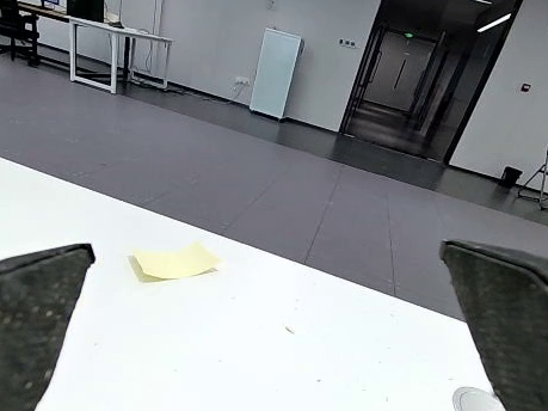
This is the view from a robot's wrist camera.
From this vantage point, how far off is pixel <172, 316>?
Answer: 0.317 m
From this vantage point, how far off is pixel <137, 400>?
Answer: 0.233 m
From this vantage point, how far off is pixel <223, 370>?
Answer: 0.272 m
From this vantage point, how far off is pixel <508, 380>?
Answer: 0.069 m
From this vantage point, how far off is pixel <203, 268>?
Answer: 0.396 m
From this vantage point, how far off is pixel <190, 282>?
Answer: 0.369 m
